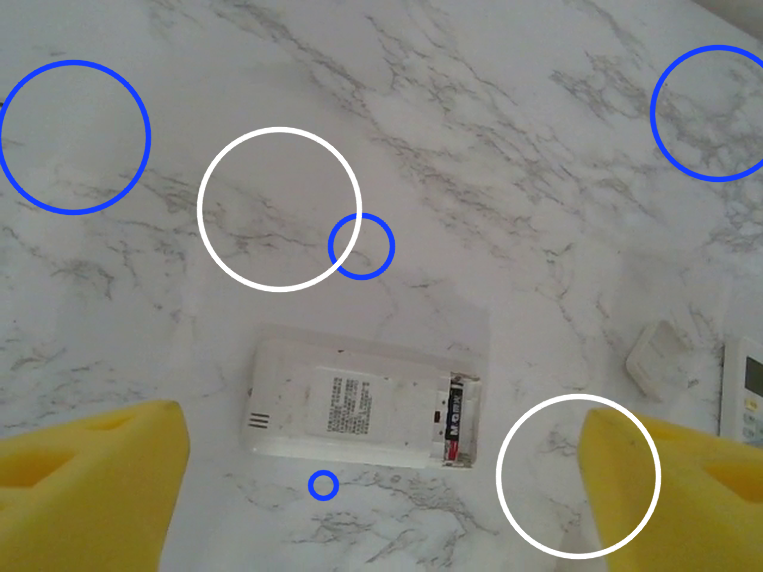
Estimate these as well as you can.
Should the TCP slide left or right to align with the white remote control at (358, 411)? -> My answer: left.
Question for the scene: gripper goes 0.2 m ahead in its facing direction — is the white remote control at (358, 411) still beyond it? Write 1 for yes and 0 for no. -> 0
